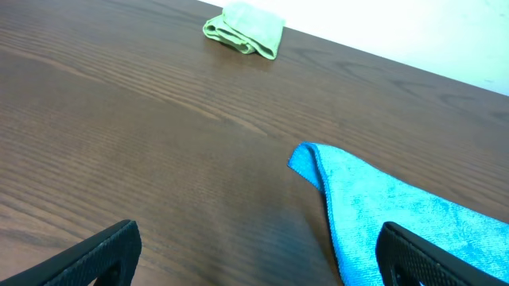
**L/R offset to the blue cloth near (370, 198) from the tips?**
4 in to the right.

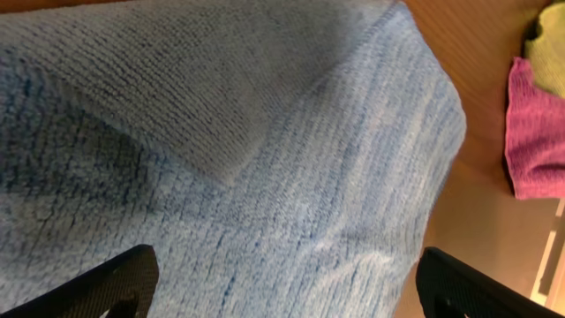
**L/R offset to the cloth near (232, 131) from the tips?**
1 in to the left.

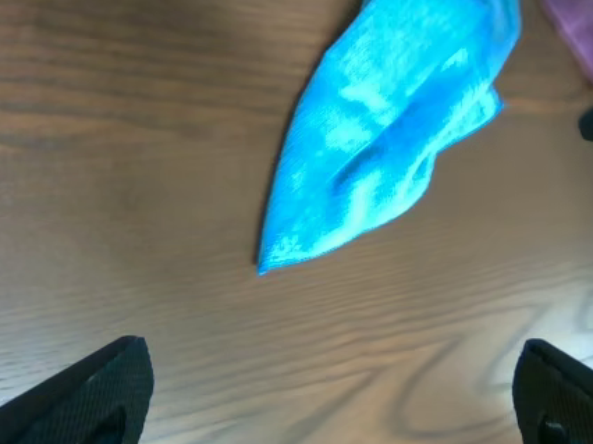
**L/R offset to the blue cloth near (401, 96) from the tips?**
2 in to the right.

